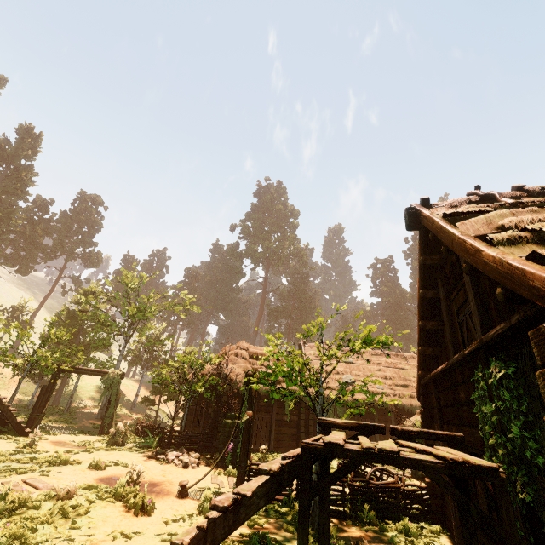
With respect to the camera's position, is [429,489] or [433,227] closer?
[433,227]

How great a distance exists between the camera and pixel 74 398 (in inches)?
1281

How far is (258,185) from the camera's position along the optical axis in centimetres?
7275

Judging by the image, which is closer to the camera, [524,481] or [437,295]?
[524,481]

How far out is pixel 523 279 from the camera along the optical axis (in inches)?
105

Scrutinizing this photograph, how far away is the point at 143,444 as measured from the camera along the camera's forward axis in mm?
13789

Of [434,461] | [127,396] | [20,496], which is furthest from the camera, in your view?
[127,396]

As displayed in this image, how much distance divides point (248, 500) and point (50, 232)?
57.8 meters

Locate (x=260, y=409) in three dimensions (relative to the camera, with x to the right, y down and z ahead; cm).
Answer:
(-77, 847, 1689)

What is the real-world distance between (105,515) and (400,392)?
770 inches

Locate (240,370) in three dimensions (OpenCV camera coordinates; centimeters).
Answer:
(-196, 605, 1675)

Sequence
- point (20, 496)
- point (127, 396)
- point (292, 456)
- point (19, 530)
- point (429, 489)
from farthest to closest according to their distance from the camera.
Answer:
point (127, 396)
point (429, 489)
point (20, 496)
point (19, 530)
point (292, 456)

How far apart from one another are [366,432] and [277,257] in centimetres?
5671

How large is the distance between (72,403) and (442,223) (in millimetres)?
40387

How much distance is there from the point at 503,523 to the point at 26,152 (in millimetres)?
58119

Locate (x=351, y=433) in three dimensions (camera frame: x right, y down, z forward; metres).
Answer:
(5.41, 11.03, 18.72)

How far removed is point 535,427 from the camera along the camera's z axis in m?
2.95

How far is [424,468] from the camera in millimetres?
3131

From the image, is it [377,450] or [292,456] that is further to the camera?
[292,456]

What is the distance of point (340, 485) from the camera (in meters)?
7.65

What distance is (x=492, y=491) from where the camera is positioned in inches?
124

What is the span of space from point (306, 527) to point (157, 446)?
14561mm

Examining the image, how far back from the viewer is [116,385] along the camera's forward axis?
17906 millimetres
